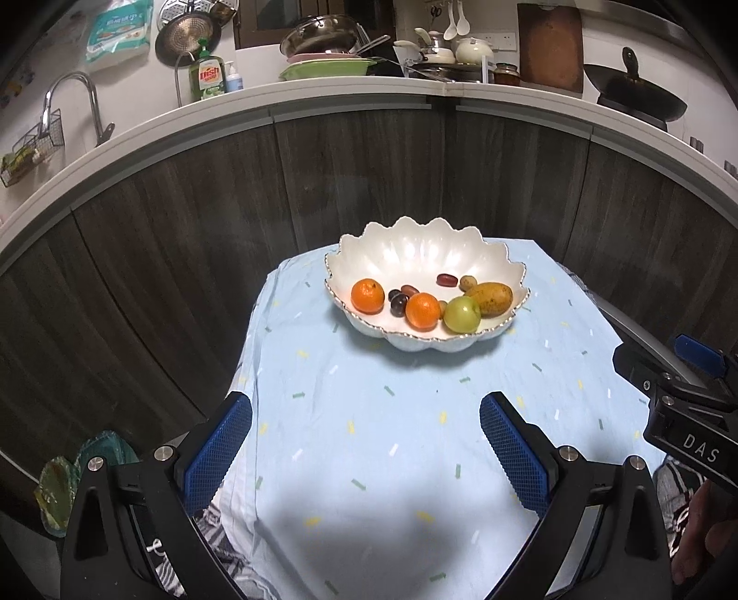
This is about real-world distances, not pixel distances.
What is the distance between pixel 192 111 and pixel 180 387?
582mm

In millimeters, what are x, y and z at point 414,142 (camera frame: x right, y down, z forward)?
(116, -406, 581)

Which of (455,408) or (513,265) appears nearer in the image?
(455,408)

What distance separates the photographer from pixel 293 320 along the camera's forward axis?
0.389 metres

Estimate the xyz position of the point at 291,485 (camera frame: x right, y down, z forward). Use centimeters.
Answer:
(-7.0, 16.0, 22.4)

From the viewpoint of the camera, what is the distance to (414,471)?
0.762 feet

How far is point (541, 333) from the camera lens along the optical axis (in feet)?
1.124

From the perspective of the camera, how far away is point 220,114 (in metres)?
0.319

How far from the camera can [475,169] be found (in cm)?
59.0

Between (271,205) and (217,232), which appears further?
(271,205)

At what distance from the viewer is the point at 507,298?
0.329 m

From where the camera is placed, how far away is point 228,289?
1.708ft

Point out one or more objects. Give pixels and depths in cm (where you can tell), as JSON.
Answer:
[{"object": "light blue cloth", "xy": [392, 438], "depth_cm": 26.0}, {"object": "wire caddy", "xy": [32, 150]}]

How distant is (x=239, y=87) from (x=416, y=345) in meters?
0.929

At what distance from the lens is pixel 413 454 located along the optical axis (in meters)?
0.245

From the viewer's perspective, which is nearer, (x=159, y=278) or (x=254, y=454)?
(x=254, y=454)

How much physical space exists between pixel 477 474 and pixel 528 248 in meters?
0.457

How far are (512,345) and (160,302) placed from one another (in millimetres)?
596
